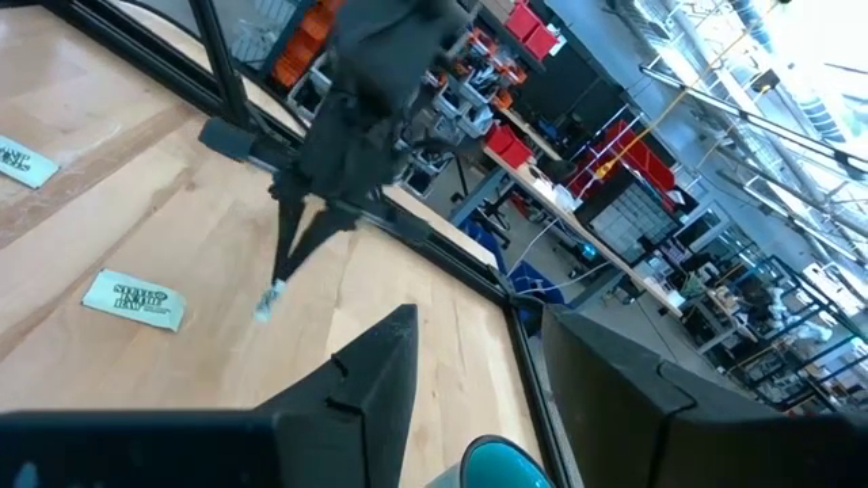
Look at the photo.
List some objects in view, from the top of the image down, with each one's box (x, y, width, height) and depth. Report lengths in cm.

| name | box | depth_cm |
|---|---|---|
| red plastic bin | [505, 3, 36, 38] | 191.9 |
| red plastic bin | [300, 4, 35, 38] | 229.7 |
| wooden workbench | [0, 7, 540, 480] | 39.1 |
| red plastic bin | [525, 24, 32, 37] | 196.4 |
| red plastic bin | [486, 125, 31, 30] | 215.6 |
| red plastic bin | [500, 140, 32, 28] | 220.6 |
| wooden workbench | [484, 146, 198, 171] | 224.1 |
| metal shelving rack | [728, 256, 140, 159] | 496.6 |

